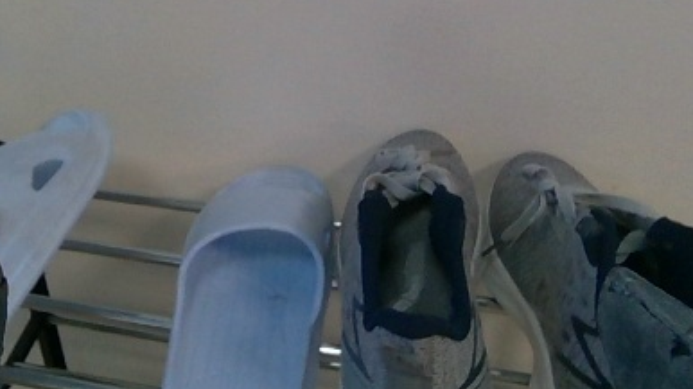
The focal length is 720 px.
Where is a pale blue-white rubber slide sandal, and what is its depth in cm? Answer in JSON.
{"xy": [254, 284], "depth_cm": 46.6}
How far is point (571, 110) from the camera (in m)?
0.494
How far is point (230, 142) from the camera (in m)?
0.564
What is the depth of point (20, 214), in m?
0.423
